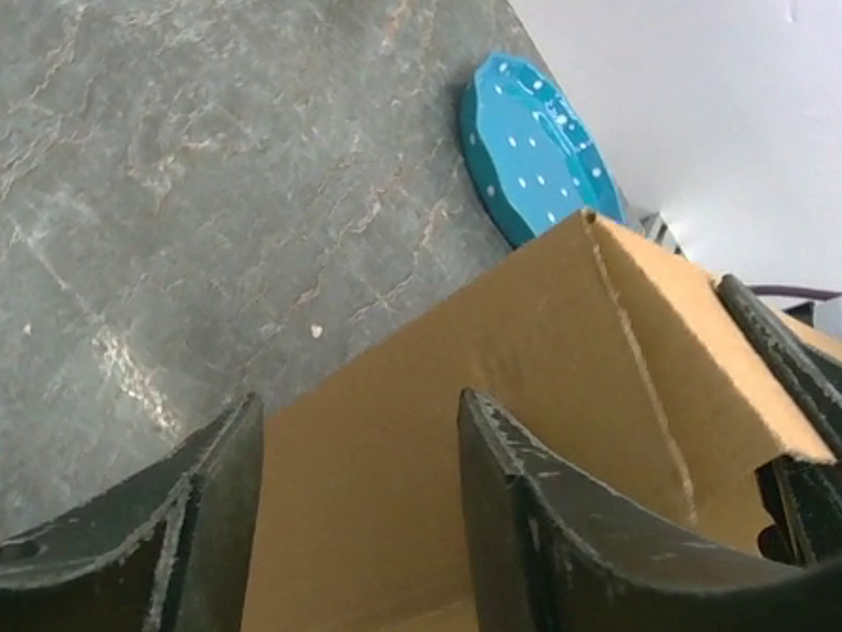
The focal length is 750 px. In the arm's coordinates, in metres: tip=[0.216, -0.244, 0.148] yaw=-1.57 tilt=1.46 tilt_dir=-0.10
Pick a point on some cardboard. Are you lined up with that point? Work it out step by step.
Cardboard: at (604, 338)
Going straight down, the gripper lands at: (70, 545)
Gap right in the picture ~ 0.027 m
Gap up in the picture ~ 0.009 m
Picture right, in the arm's axes = (cos(yaw), sin(yaw)) = (cos(-1.57), sin(-1.57)) = (0.001, -1.000)
Picture up, in the arm's axes = (-sin(yaw), cos(yaw)) = (1.000, 0.001)
Move = gap right * picture right + gap up * picture up = 0.027 * (0.001, -1.000) + 0.009 * (1.000, 0.001) = (0.009, -0.027) m
Target = tip + move = (0.216, -0.244) + (0.009, -0.027) = (0.225, -0.271) m
Distance to move = sqrt(0.009**2 + (-0.027)**2) = 0.028 m
Lined up (within 0.02 m)? 0.028 >= 0.02, so no
